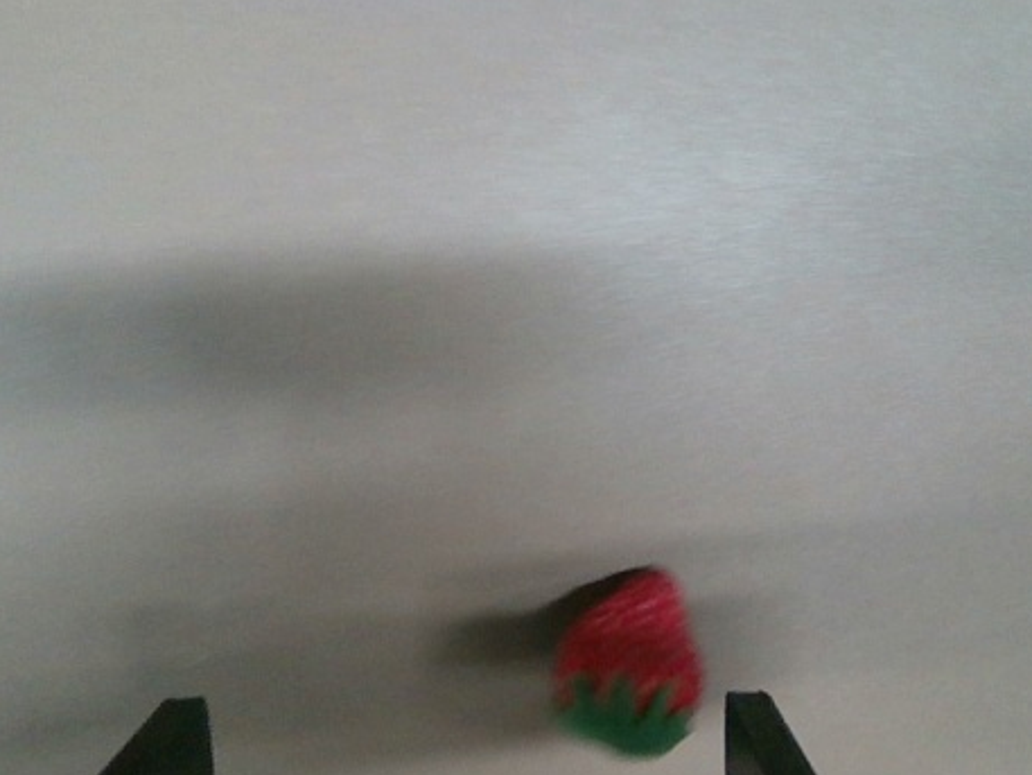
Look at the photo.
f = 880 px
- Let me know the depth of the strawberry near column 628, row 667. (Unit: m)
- Its depth is about 0.176 m.
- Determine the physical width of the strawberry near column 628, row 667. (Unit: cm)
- Something like 2.9 cm.
